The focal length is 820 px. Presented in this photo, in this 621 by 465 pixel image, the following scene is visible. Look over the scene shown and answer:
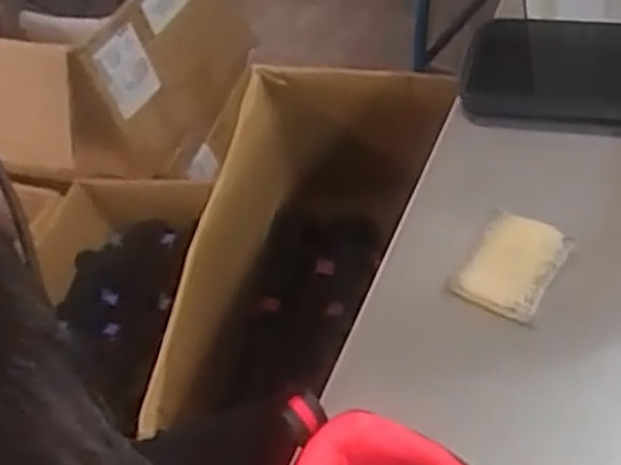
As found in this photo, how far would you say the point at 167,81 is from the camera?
48.09 inches

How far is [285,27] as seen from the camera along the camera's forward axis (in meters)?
1.742

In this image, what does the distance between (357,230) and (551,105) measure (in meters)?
0.486

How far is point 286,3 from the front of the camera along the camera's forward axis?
5.927 ft

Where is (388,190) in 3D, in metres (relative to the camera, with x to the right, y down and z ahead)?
(0.093, -0.049, 0.972)

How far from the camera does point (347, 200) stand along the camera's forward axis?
99.9 centimetres

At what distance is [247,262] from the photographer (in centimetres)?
93.7

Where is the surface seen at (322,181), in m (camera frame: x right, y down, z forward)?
(0.018, -0.062, 0.999)

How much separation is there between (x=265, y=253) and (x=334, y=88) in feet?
0.629

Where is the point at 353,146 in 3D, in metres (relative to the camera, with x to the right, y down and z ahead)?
(0.051, -0.099, 0.950)

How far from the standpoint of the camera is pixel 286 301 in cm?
93.8

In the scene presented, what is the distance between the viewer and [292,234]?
0.937m

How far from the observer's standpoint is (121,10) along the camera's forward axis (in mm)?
1148

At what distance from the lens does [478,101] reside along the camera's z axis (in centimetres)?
47.5

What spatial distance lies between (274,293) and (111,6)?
511mm
